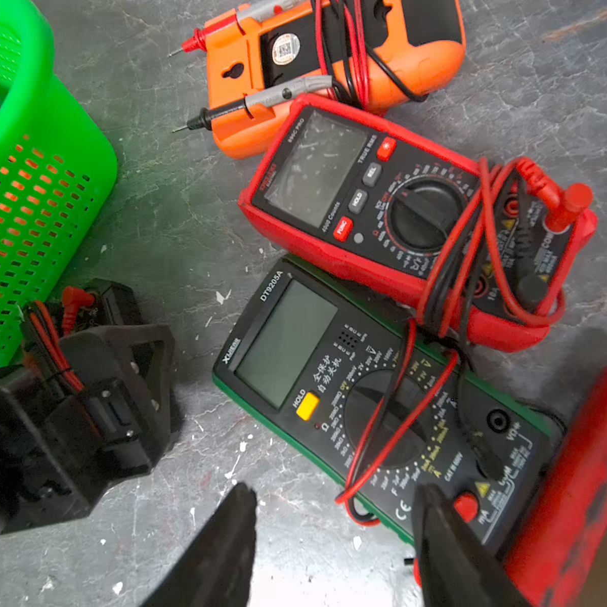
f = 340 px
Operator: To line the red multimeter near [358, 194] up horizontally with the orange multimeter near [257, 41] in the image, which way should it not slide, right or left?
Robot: right
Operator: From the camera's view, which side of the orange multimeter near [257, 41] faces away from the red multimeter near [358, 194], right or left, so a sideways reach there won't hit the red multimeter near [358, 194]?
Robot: left
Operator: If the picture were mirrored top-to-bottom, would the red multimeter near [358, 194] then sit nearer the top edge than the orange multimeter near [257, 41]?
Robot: yes
